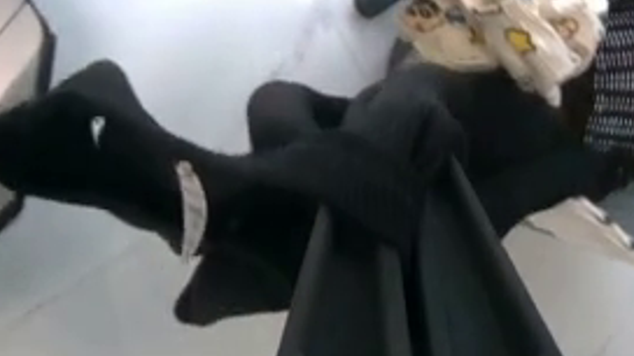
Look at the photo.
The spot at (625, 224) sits 85.1 centimetres from the camera.
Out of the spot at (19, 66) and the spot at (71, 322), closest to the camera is the spot at (19, 66).
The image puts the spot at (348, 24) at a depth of 98.5 centimetres.
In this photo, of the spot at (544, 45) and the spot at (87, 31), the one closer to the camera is the spot at (544, 45).
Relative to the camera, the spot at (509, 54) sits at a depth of 52.6 centimetres.
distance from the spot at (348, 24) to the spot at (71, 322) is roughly 51.2 centimetres
